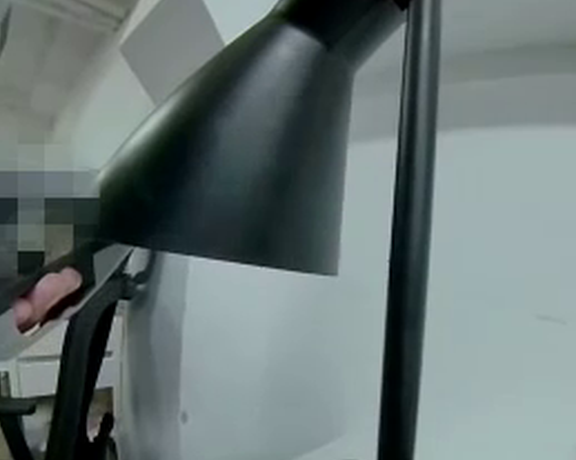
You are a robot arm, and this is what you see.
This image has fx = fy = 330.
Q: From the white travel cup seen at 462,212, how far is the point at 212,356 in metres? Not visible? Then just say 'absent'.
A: absent
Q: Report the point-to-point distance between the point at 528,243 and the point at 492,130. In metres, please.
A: 0.192
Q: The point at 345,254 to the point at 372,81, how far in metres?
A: 0.357
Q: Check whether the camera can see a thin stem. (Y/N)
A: Y
